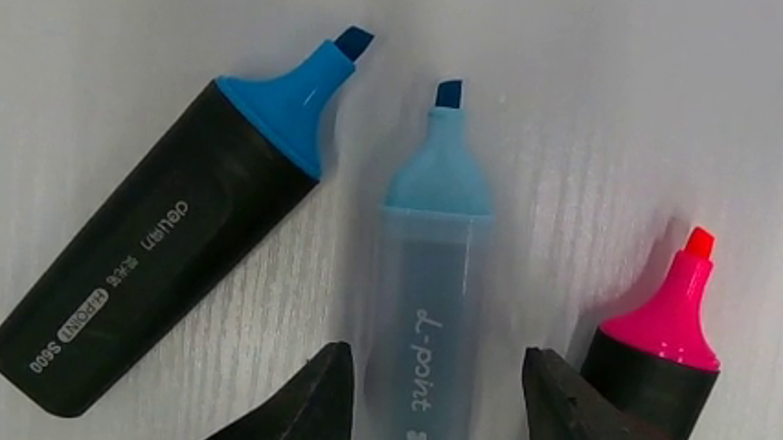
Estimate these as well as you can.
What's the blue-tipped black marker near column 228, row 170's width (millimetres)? 26 millimetres
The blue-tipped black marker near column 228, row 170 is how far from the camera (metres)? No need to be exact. 0.13 metres
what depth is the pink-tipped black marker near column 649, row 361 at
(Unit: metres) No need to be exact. 0.14 metres
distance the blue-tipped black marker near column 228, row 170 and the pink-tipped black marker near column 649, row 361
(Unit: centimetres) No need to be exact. 9 centimetres
